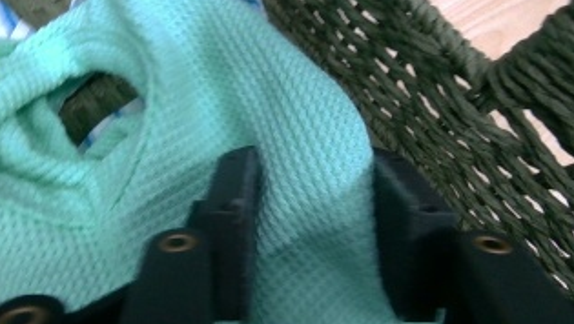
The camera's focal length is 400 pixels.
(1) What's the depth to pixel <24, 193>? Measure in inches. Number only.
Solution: 4.2
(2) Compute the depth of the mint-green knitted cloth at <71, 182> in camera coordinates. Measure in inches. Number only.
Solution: 4.6
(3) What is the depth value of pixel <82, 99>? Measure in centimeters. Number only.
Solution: 15.3
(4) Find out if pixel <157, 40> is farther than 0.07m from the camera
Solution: yes
